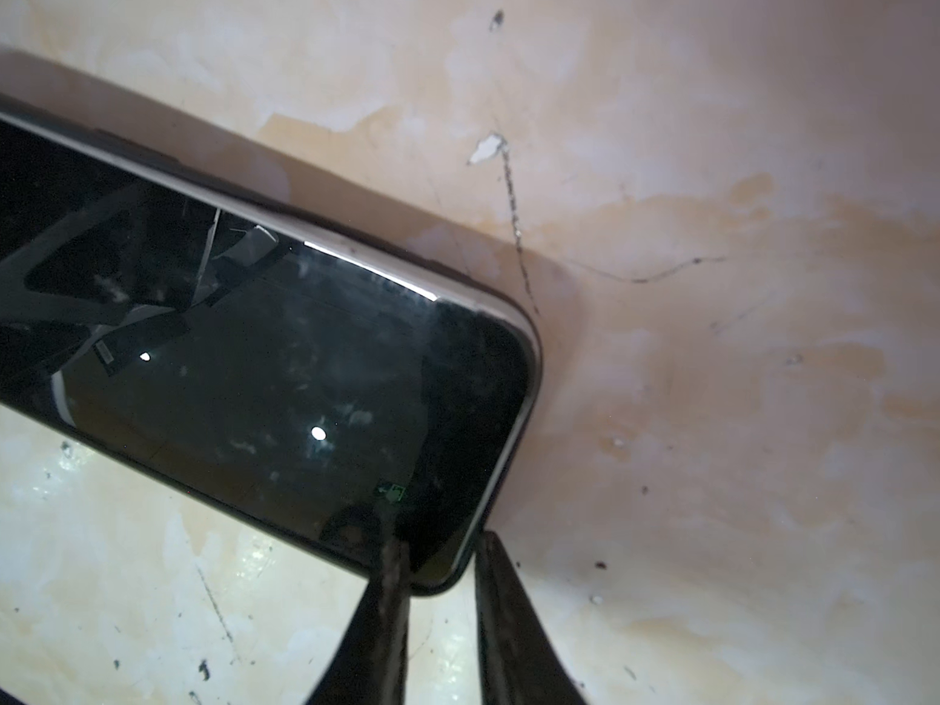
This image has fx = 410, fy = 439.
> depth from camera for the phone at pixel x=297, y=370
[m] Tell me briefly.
0.086 m, roughly.
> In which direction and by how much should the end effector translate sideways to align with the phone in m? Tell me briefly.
Roughly 0.029 m to the left.
